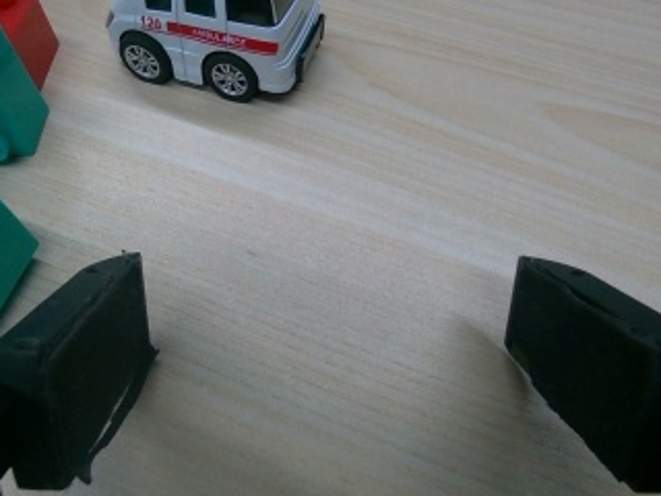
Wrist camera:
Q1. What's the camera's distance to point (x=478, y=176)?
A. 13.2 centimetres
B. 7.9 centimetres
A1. A

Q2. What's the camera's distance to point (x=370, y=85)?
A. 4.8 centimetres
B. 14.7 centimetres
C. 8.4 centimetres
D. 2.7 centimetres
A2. B

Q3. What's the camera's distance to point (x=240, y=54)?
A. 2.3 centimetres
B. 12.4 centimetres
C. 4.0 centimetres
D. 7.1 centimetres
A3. B

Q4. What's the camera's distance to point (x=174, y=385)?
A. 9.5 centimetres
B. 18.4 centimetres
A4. A

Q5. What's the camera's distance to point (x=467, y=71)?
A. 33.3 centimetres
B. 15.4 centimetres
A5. B

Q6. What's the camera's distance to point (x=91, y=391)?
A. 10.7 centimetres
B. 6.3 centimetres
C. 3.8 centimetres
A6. B

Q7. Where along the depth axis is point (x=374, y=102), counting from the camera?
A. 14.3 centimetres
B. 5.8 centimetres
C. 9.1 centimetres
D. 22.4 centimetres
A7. A

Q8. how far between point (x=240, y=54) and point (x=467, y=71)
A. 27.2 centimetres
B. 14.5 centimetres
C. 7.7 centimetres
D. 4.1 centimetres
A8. C

